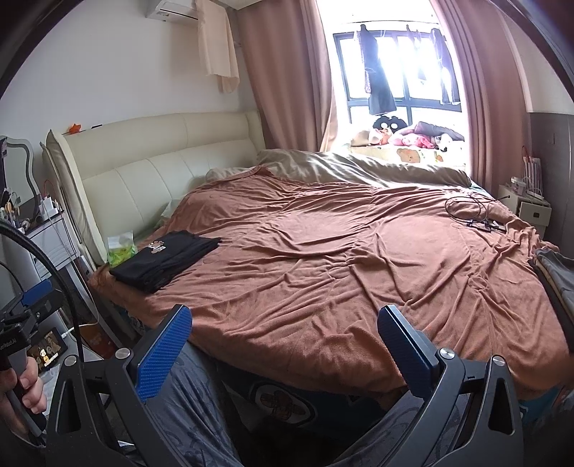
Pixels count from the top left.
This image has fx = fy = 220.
the brown blanket near 340,252-the spot at 213,117 closer to camera:
The brown blanket near 340,252.
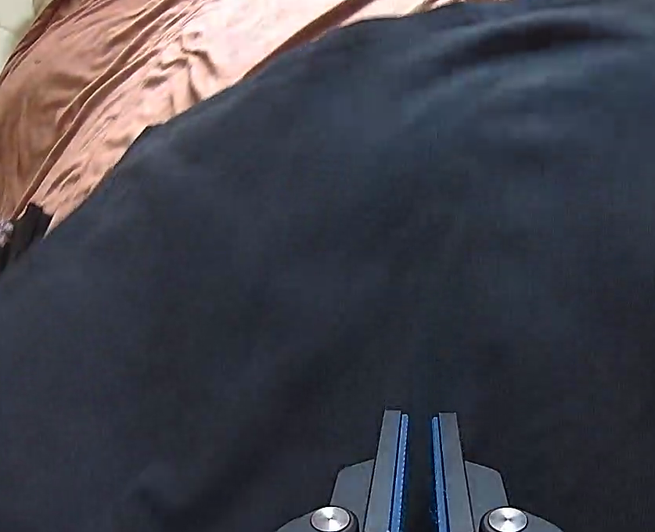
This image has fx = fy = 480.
the spot at 343,236-the black garment near 505,246 closer to camera:
The black garment near 505,246.
